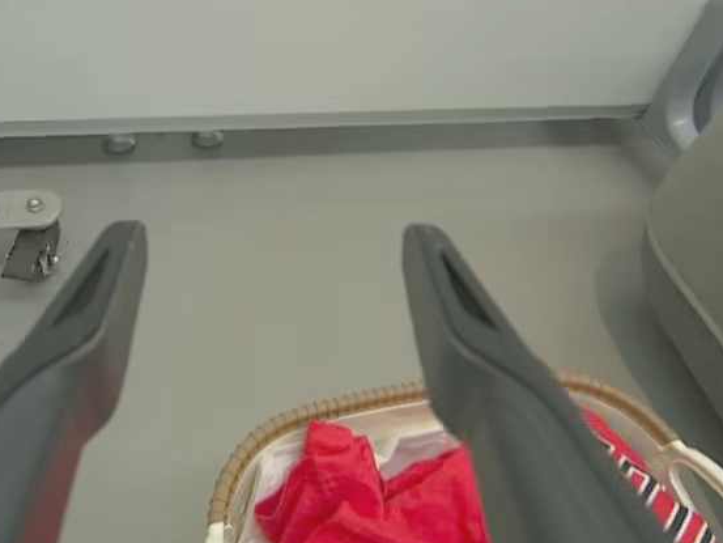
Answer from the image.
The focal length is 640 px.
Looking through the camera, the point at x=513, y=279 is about 70.2 cm away.
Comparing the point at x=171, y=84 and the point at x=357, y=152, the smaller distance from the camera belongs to the point at x=171, y=84.
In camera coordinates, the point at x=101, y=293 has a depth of 8.1 cm.
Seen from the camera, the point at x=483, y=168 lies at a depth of 81.2 cm.
